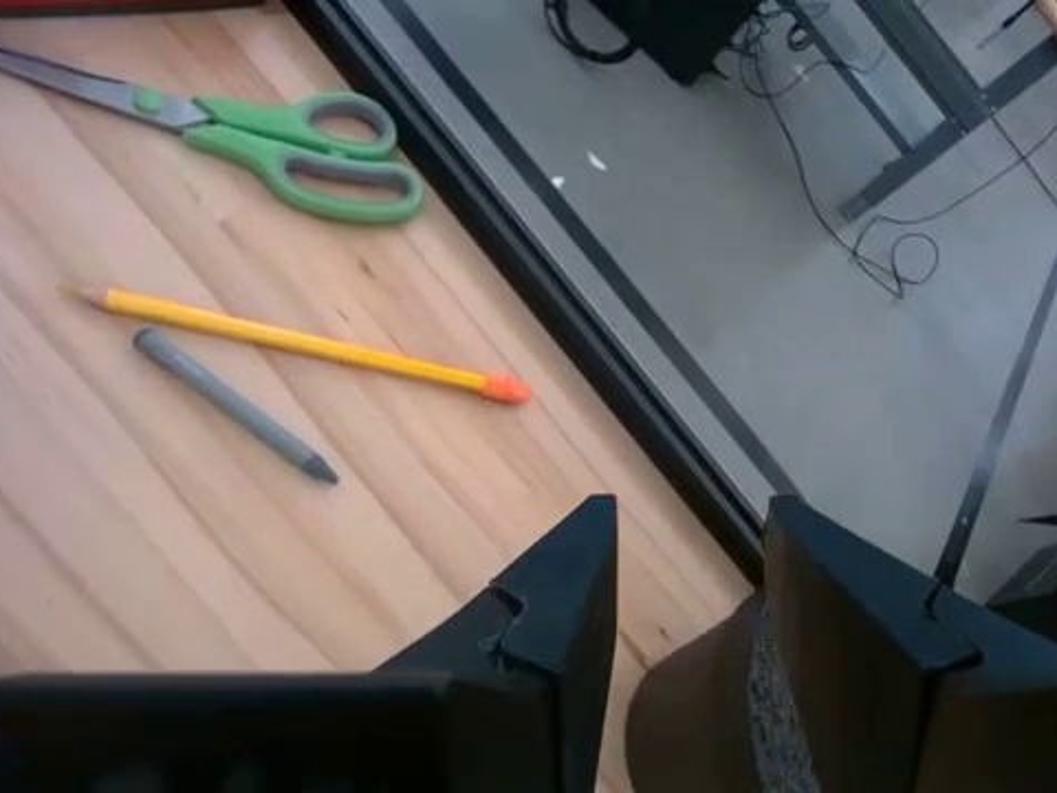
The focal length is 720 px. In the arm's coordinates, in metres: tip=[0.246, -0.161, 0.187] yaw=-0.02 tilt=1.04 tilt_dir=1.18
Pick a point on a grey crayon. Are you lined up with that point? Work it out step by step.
Grey crayon: at (155, 344)
Going straight down, the gripper lands at: (359, 712)
Error right in the image ≈ -0.101 m
Error up in the image ≈ 0.114 m
Image right, in the arm's axes = (cos(yaw), sin(yaw)) = (cos(-0.02), sin(-0.02)) = (1.000, -0.020)
Image up, in the arm's axes = (-sin(yaw), cos(yaw)) = (0.020, 1.000)
Move = error right × image right + error up × image up = -0.101 × (1.000, -0.020) + 0.114 × (0.020, 1.000) = (-0.099, 0.116) m
Goal = tip + move = (0.246, -0.161) + (-0.099, 0.116) = (0.147, -0.045) m
Length of the move = √((-0.099)² + 0.116²) = 0.153 m
Lined up (within 0.02 m)? 0.153 ≥ 0.02, so no
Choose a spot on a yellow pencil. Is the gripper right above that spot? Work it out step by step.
Yellow pencil: at (500, 386)
Going straight down, the gripper lands at: (359, 712)
Error right in the image ≈ 0.034 m
Error up in the image ≈ 0.146 m
Image right, in the arm's axes = (cos(yaw), sin(yaw)) = (cos(-0.02), sin(-0.02)) = (1.000, -0.020)
Image up, in the arm's axes = (-sin(yaw), cos(yaw)) = (0.020, 1.000)
Move = error right × image right + error up × image up = 0.034 × (1.000, -0.020) + 0.146 × (0.020, 1.000) = (0.037, 0.145) m
Goal = tip + move = (0.246, -0.161) + (0.037, 0.145) = (0.283, -0.016) m
Length of the move = √(0.037² + 0.145²) = 0.150 m
Lined up (within 0.02 m)? 0.150 ≥ 0.02, so no
